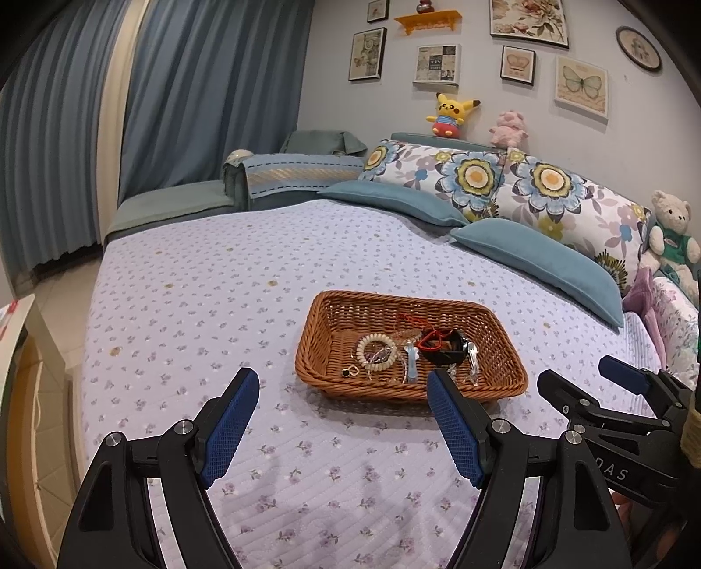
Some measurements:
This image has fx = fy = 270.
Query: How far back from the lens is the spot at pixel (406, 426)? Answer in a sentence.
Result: Looking through the camera, the spot at pixel (406, 426) is about 28.9cm away.
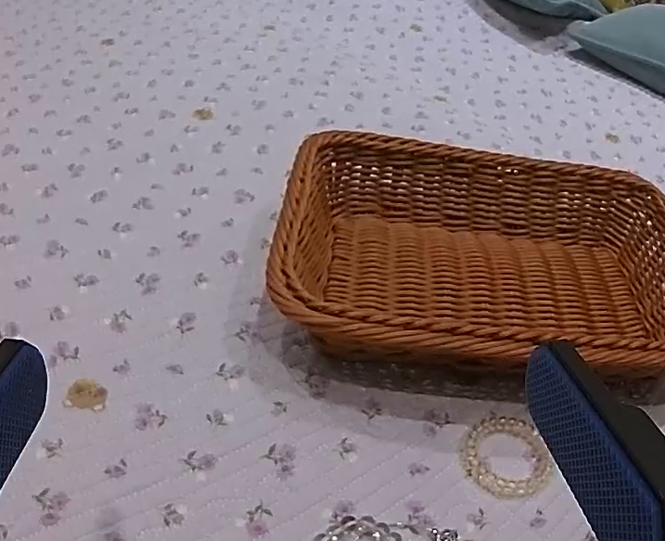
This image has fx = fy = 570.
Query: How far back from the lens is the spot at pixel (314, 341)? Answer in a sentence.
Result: Looking through the camera, the spot at pixel (314, 341) is about 34.1cm away.
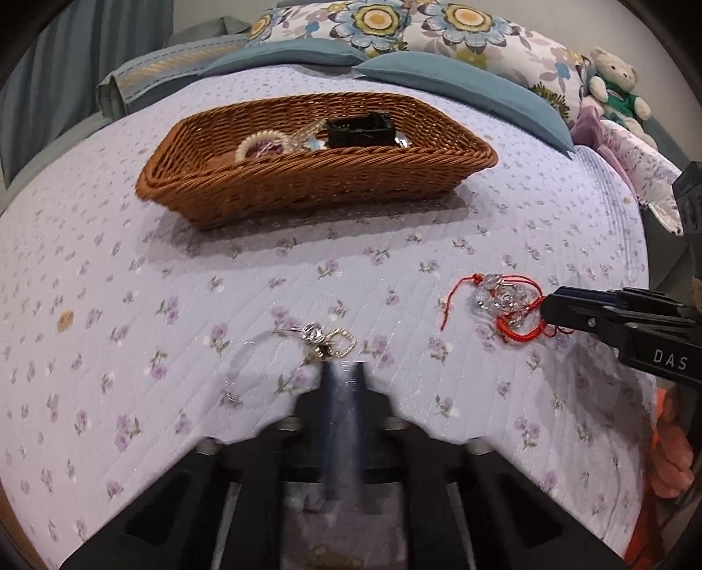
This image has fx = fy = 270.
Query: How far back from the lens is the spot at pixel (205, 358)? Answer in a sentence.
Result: Looking through the camera, the spot at pixel (205, 358) is about 12.4cm away.
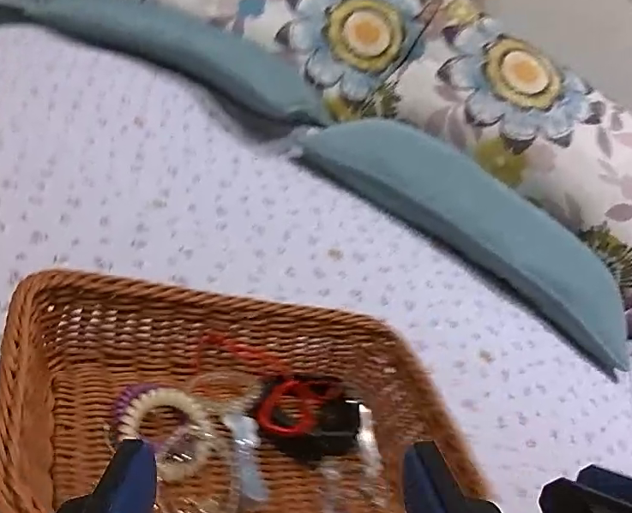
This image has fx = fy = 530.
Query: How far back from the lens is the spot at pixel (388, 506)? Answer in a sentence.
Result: Looking through the camera, the spot at pixel (388, 506) is about 32.6cm away.
